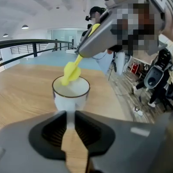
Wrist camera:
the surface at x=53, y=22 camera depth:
3054 mm.
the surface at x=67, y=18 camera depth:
3134 mm.
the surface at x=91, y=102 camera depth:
231 mm.
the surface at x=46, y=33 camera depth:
3560 mm.
